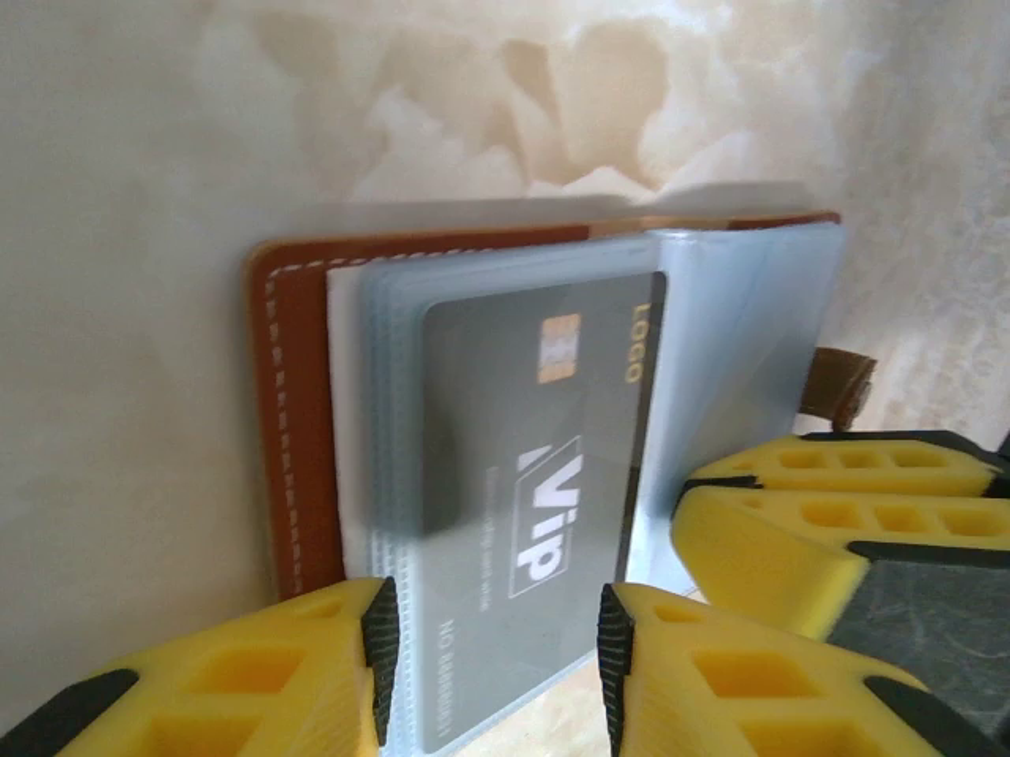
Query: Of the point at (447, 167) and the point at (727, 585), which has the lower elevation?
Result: The point at (447, 167).
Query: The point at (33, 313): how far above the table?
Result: Around 0.0 inches.
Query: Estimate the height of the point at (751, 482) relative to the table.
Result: Around 0.9 inches.
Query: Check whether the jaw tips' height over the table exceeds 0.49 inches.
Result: Yes.
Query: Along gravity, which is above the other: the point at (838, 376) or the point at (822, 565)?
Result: The point at (822, 565).
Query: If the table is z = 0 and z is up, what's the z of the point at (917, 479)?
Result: Around 1.9 inches.
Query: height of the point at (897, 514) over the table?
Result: Around 2.0 inches.
